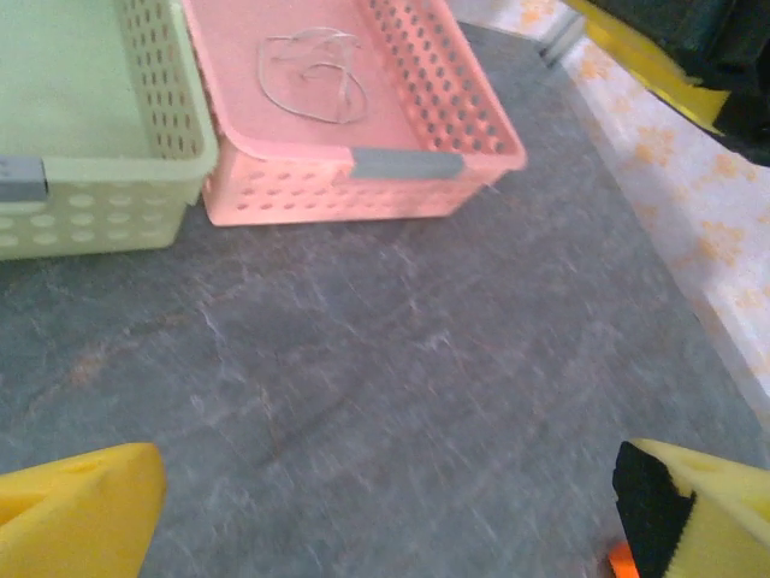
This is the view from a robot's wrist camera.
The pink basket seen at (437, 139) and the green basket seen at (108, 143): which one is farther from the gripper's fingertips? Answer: pink basket
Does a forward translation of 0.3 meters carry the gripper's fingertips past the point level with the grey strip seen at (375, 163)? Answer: yes
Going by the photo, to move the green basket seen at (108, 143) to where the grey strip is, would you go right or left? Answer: right
